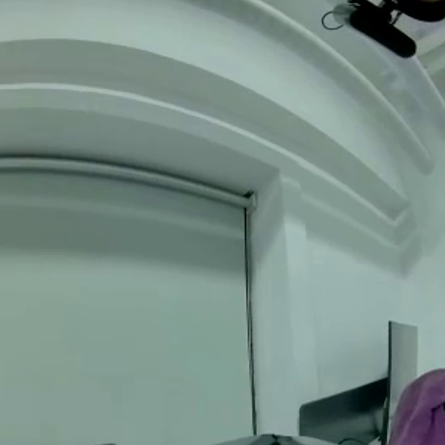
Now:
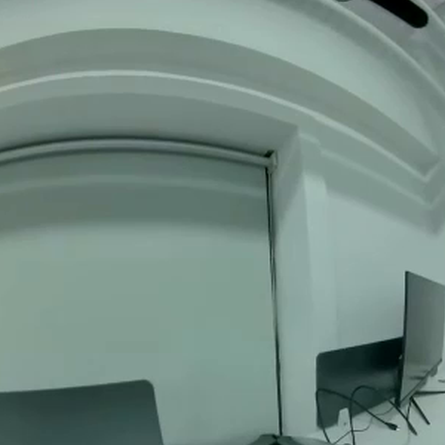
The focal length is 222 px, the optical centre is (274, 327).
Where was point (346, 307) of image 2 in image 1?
[324, 354]
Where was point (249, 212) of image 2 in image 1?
[228, 254]
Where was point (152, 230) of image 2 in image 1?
[123, 267]
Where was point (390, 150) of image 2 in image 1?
[364, 197]
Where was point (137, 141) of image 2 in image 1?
[116, 168]
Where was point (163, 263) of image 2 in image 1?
[134, 303]
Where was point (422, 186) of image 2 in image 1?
[391, 231]
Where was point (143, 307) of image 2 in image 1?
[108, 352]
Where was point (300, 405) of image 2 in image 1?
out of view
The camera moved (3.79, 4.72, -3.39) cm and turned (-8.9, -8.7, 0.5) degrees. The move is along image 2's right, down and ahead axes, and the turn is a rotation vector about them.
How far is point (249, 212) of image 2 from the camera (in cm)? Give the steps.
Same point in image 1: (228, 254)
Lens distortion: too large to triangulate
Depth: about 80.1 cm
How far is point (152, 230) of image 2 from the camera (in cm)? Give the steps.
Same point in image 1: (123, 267)
Lens distortion: too large to triangulate
Depth: about 64.7 cm
